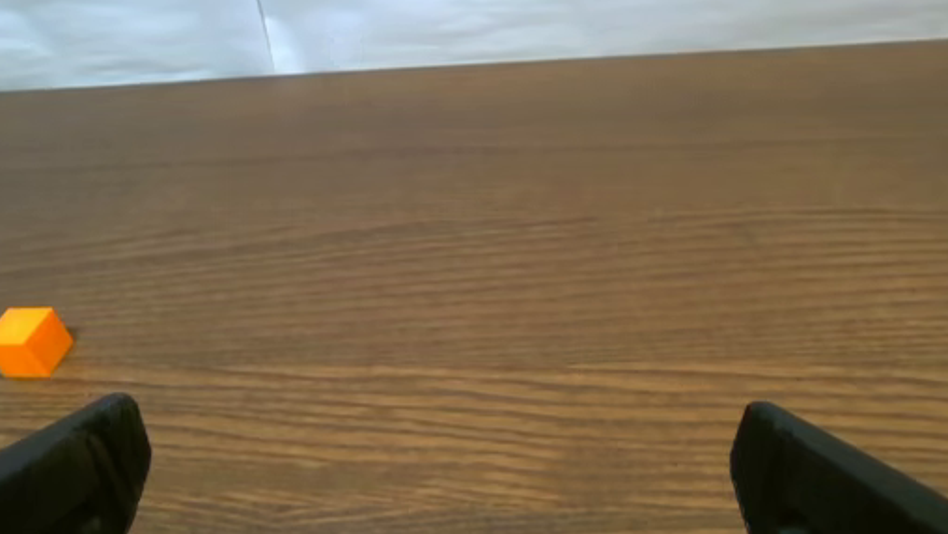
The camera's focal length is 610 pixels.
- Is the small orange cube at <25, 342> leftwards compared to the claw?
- yes
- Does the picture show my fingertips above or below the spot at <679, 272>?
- below
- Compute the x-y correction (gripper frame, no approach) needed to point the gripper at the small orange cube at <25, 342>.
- left 21.1 centimetres; down 11.5 centimetres
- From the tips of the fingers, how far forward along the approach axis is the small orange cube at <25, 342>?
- 17.0 centimetres
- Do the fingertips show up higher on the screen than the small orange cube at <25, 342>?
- no
